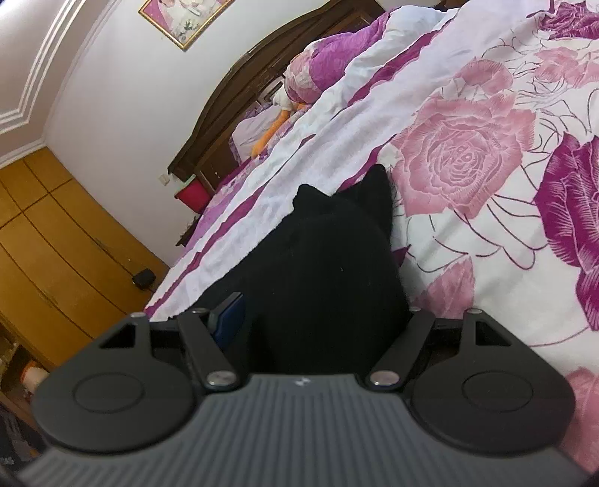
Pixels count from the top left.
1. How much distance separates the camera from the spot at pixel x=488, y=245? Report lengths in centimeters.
9.7 centimeters
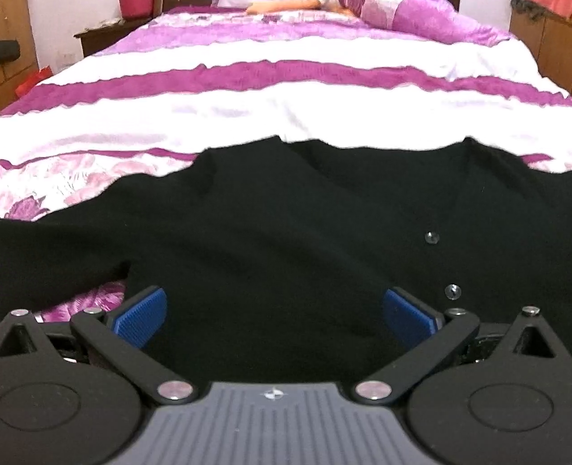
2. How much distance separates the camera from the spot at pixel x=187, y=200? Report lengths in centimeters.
28.2 centimeters
